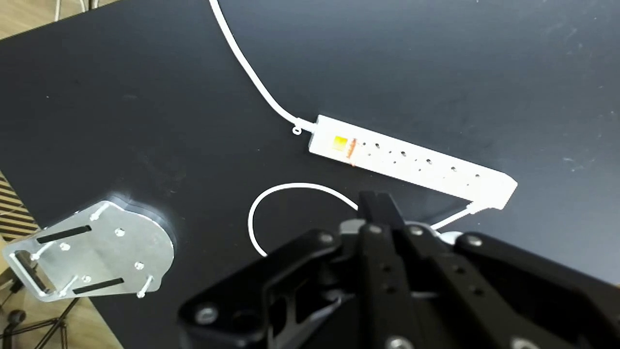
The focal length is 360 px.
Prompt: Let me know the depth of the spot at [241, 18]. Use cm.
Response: 47.6 centimeters.

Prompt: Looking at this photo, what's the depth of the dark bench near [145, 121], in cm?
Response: 53.0 centimeters.

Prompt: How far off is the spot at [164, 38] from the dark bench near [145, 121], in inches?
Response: 4.9 inches.

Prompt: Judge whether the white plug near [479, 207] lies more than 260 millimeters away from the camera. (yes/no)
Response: Yes.

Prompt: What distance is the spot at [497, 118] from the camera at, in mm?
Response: 541 millimeters.

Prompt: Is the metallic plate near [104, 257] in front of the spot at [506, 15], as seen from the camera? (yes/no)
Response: No.

